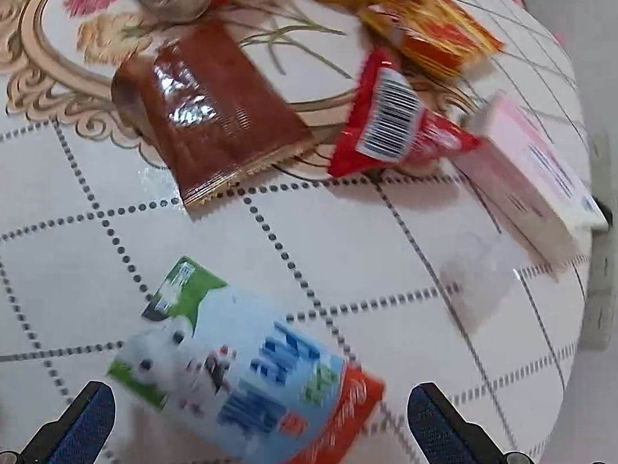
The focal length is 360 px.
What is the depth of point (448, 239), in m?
0.16
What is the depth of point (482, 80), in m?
0.18
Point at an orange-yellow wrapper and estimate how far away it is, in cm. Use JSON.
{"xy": [430, 27], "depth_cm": 16.0}
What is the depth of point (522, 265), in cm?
16.4
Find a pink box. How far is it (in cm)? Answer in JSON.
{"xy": [533, 176], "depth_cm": 13.3}
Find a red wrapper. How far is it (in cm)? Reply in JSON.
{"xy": [395, 125], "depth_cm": 12.4}
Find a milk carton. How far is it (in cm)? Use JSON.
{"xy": [241, 382], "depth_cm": 13.8}
